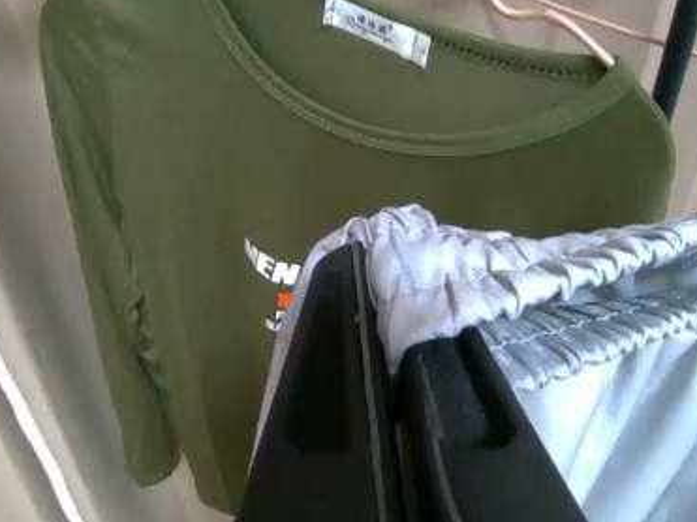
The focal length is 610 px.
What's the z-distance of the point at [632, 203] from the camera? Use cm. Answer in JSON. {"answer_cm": 29.7}
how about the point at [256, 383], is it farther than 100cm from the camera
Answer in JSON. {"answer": false}
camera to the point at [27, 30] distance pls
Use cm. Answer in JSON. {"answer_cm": 47.3}
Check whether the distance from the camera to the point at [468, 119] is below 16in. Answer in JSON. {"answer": true}
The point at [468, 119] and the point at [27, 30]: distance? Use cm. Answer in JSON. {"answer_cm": 36.1}
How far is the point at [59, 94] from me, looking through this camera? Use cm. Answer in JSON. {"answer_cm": 45.7}
